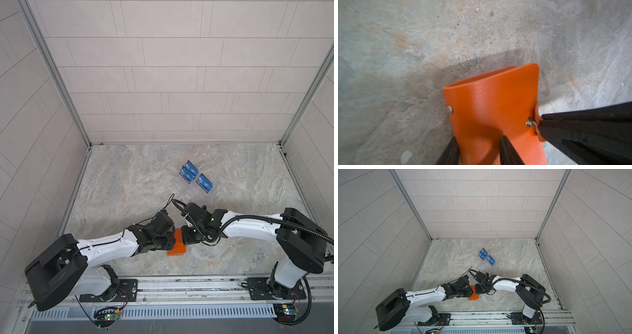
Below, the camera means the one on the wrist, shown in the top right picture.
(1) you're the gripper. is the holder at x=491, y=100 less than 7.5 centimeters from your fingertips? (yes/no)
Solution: yes
